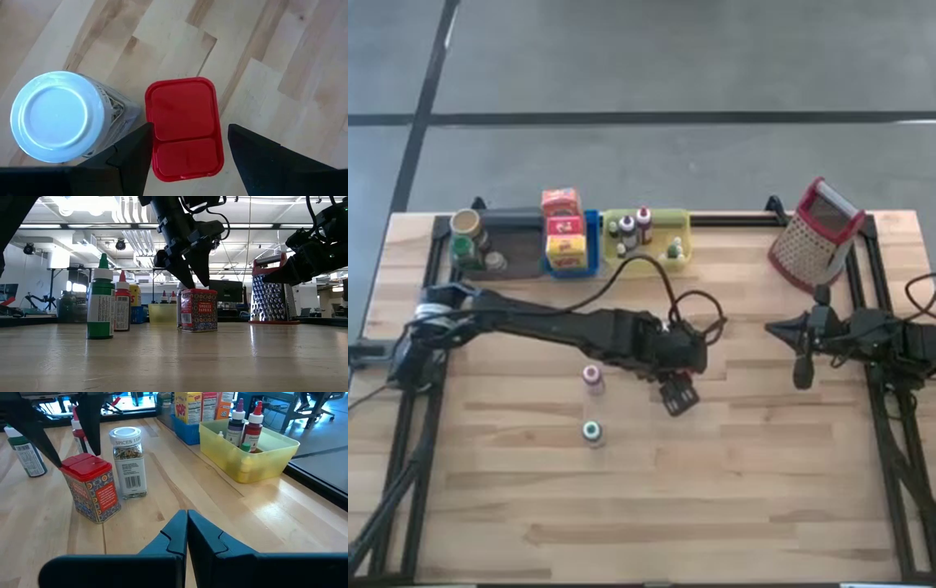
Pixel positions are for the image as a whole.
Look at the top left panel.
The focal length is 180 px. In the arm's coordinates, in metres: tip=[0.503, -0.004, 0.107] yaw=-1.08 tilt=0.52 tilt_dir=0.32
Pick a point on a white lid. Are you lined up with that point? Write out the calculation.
White lid: pixel (52, 115)
Where the gripper would land: (190, 130)
Error right in the picture: about -0.071 m
Error up in the picture: about 0.006 m
Picture right, in the arm's axes = (cos(yaw), sin(yaw)) = (cos(-1.08), sin(-1.08)) = (0.471, -0.882)
Picture up, in the arm's axes = (-sin(yaw), cos(yaw)) = (0.882, 0.471)
Move = error right * picture right + error up * picture up = -0.071 * (0.471, -0.882) + 0.006 * (0.882, 0.471) = (-0.028, 0.065) m
New position = tip + move = (0.503, -0.004) + (-0.028, 0.065) = (0.475, 0.061) m
Distance to move = sqrt((-0.028)^2 + 0.065^2) = 0.071 m
Lined up (within 0.02 m)? 0.071 >= 0.02, so no
